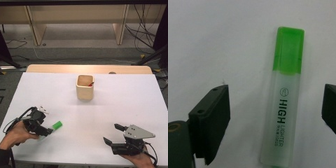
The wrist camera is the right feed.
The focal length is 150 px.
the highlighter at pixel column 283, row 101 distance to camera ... 12.4 centimetres
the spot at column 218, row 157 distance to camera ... 13.2 centimetres
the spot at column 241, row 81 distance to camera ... 13.9 centimetres
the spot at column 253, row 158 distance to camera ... 13.1 centimetres
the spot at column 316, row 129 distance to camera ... 13.1 centimetres
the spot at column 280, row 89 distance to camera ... 12.6 centimetres
